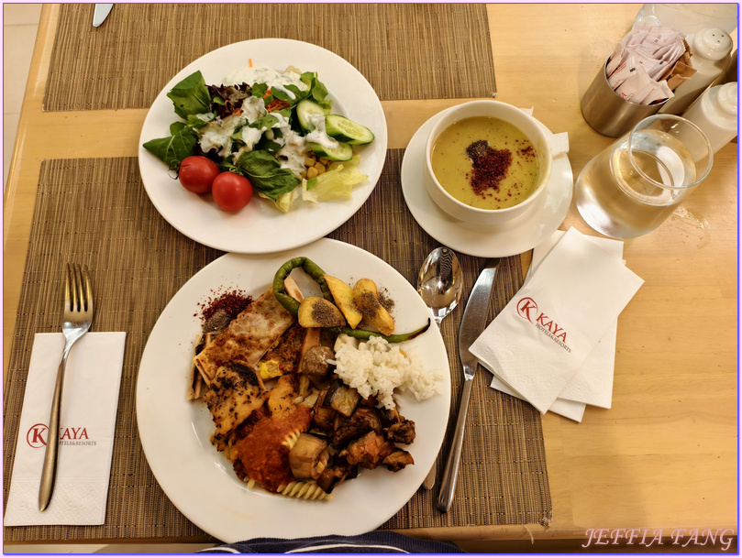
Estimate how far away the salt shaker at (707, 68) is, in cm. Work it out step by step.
Opposite edges: (711, 27), (679, 114)
Physical span across the view ≈ 9.0 cm
Apparent span = √((711 − 679)² + (114 − 27)²) = 93 px
Focal length ≈ 490 px
Depth = focal length × physical span ÷ apparent span = 490 × 9.0 ÷ 93 = 47.4 cm
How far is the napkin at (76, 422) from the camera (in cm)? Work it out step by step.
Opposite edges: (87, 332), (66, 525)
Physical span across the view ≈ 16.9 cm
Apparent span = √((87 − 66)² + (525 − 332)²) = 194 px
Depth = focal length × physical span ÷ apparent span = 490 × 16.9 ÷ 194 = 42.7 cm
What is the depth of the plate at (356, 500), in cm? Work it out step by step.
Opposite edges: (135, 390), (451, 390)
Physical span across the view ≈ 27.4 cm
Apparent span = 451 − 135 = 316 px
Depth = focal length × physical span ÷ apparent span = 490 × 27.4 ÷ 316 = 42.5 cm
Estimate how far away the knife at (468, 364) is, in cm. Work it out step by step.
Opposite edges: (488, 263), (439, 510)
Physical span across the view ≈ 22.4 cm
Apparent span = √((488 − 439)² + (510 − 263)²) = 252 px
Depth = focal length × physical span ÷ apparent span = 490 × 22.4 ÷ 252 = 43.6 cm
